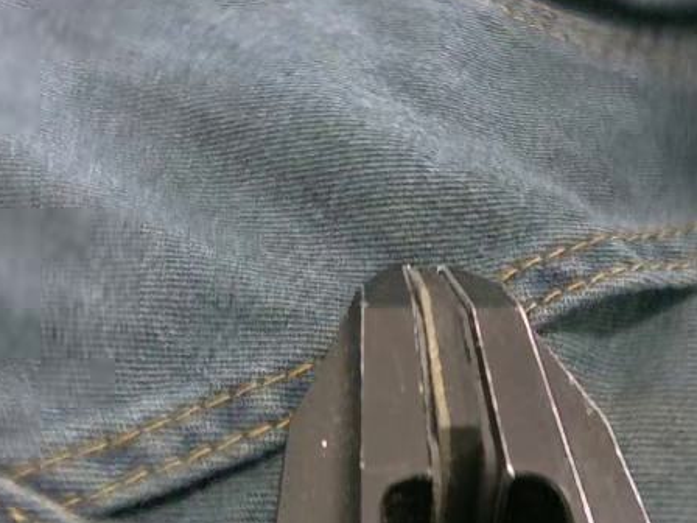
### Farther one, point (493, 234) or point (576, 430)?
point (493, 234)

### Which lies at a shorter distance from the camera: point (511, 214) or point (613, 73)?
point (511, 214)

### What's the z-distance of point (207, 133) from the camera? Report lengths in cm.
around 11.2 centimetres

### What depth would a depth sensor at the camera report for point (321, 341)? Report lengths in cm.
around 9.1 centimetres

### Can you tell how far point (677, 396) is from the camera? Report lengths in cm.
around 8.9 centimetres

